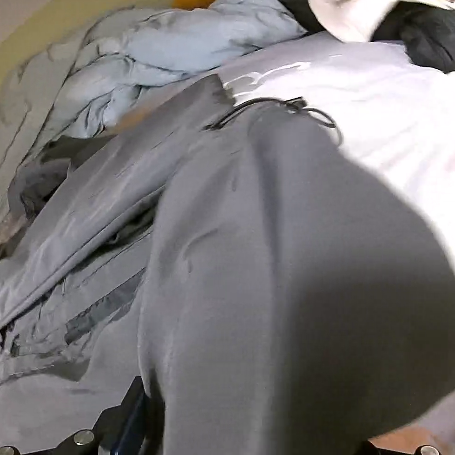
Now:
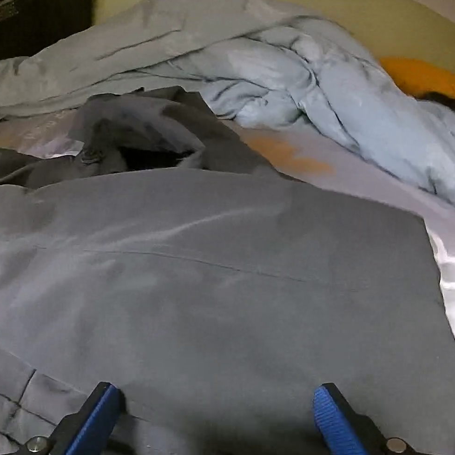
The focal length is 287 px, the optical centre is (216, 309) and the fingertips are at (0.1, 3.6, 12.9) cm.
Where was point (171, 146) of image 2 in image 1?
[61, 173]
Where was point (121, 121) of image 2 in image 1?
[28, 185]
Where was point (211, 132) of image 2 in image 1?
[78, 147]
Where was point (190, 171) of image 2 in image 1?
[72, 174]
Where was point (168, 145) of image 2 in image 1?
[60, 174]
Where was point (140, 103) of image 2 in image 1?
[29, 168]
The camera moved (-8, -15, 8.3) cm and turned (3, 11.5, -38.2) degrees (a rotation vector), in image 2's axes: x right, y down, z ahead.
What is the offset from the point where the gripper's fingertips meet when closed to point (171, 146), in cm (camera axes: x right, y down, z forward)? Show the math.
Same point in image 1: (61, 173)
Lens distortion: too large to triangulate
Depth ≈ 23.6 cm
Right of the camera ≈ -4.2 cm
Down from the camera ≈ -15.3 cm
From the fingertips = (right, down, depth) − fingertips = (-4.2, -15.3, 23.6) − (0.1, 3.6, 12.9) = (-4.3, -18.9, 10.7) cm
Would closing now pinch that exact spot? no
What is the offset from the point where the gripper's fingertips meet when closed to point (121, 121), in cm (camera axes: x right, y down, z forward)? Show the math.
Same point in image 1: (28, 185)
Lens distortion: too large to triangulate
Depth ≈ 23.0 cm
Right of the camera ≈ -9.5 cm
Down from the camera ≈ -18.8 cm
From the fingertips = (right, down, depth) − fingertips = (-9.5, -18.8, 23.0) − (0.1, 3.6, 12.9) = (-9.6, -22.4, 10.1) cm
Would closing now pinch that exact spot? no
